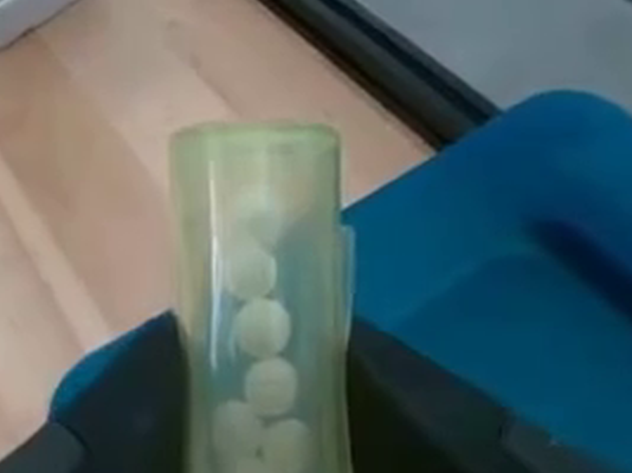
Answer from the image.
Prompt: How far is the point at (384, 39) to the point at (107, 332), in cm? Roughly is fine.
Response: ~18 cm

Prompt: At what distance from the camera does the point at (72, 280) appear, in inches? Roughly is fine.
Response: ~11 in

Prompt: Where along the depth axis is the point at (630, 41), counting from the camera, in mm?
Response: ~1669 mm

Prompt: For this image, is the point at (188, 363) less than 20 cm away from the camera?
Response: Yep

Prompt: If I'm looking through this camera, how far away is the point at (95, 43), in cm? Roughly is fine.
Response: ~36 cm

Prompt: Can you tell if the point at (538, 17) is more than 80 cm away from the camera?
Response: Yep

